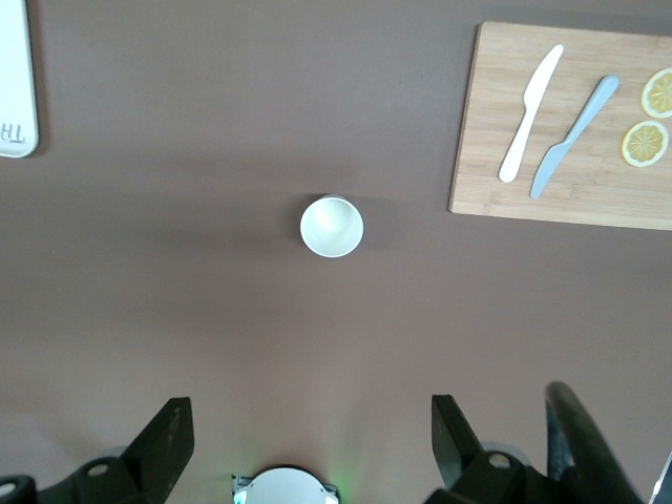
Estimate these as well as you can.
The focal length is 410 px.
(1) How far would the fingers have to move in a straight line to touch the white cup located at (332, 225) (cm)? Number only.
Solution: 39.6
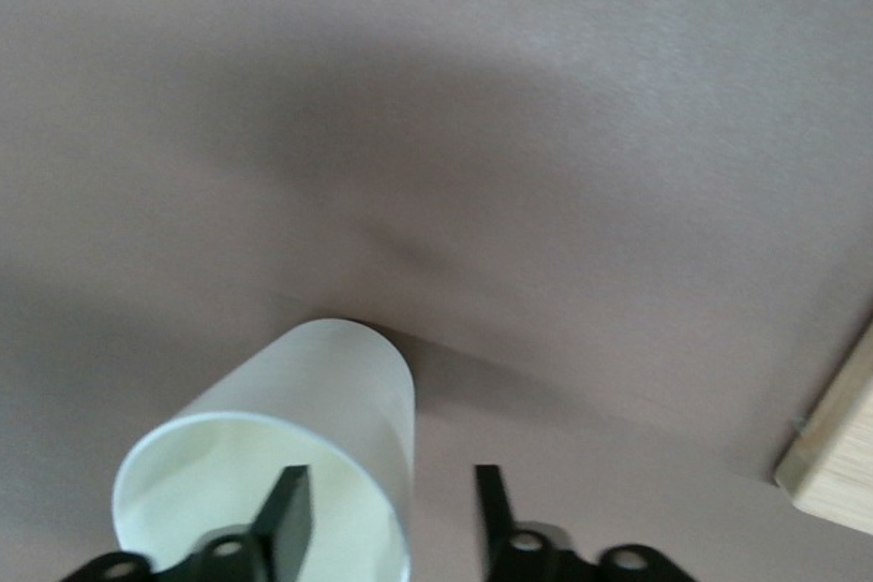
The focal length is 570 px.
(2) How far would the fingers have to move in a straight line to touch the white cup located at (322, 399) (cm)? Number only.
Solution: 3.9
